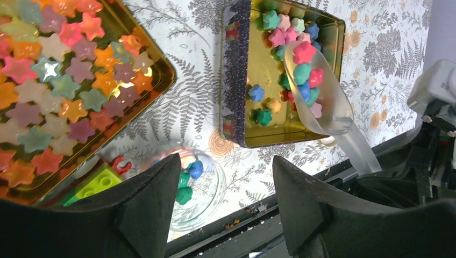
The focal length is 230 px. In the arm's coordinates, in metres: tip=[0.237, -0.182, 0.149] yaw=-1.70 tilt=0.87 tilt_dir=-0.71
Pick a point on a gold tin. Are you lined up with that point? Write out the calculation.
Gold tin: at (254, 134)
Where the gripper would land if lowered straight down: (160, 129)
Gap right in the image: about 0.133 m
Gap up in the image: about -0.018 m
Image right, in the arm's axes = (cos(yaw), sin(yaw)) = (cos(-1.70), sin(-1.70)) = (-0.129, -0.992)
Image up, in the arm's axes = (-sin(yaw), cos(yaw)) = (0.992, -0.129)
Move = gap right * image right + gap up * image up = 0.133 * (-0.129, -0.992) + (-0.018) * (0.992, -0.129) = (-0.035, -0.130) m
Target = tip + move = (0.237, -0.182) + (-0.035, -0.130) = (0.202, -0.312) m
Length of the move = sqrt((-0.035)^2 + (-0.130)^2) = 0.135 m
Lined up (within 0.02 m)? 0.135 >= 0.02, so no
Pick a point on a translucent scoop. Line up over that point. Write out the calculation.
Translucent scoop: at (334, 124)
Where the gripper would land if lowered straight down: (160, 129)
Gap right in the image: about 0.166 m
Gap up in the image: about 0.006 m
Image right, in the arm's axes = (cos(yaw), sin(yaw)) = (cos(-1.70), sin(-1.70)) = (-0.129, -0.992)
Image up, in the arm's axes = (-sin(yaw), cos(yaw)) = (0.992, -0.129)
Move = gap right * image right + gap up * image up = 0.166 * (-0.129, -0.992) + 0.006 * (0.992, -0.129) = (-0.015, -0.165) m
Target = tip + move = (0.237, -0.182) + (-0.015, -0.165) = (0.222, -0.347) m
Length of the move = sqrt((-0.015)^2 + (-0.165)^2) = 0.166 m
Lined up before the move (within 0.02 m)? 0.166 >= 0.02, so no
